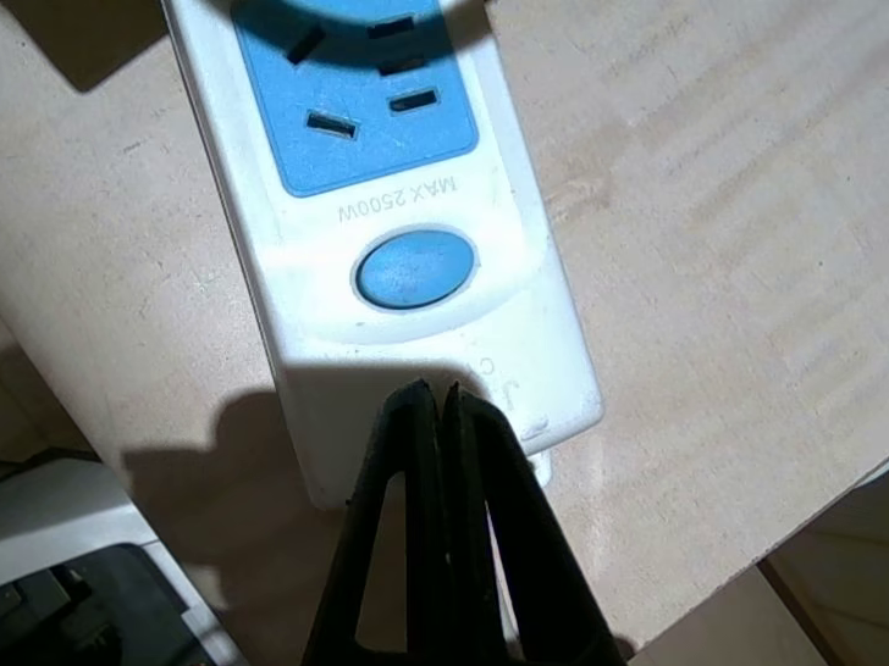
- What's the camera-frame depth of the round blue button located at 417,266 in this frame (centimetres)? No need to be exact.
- 13cm.
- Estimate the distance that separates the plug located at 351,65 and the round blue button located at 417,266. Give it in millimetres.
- approx 36mm
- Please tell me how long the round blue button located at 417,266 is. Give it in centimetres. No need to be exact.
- Approximately 2cm.
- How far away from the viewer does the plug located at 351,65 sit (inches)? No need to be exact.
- Depth: 5in.
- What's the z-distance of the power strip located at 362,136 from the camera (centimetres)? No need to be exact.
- 13cm, roughly.
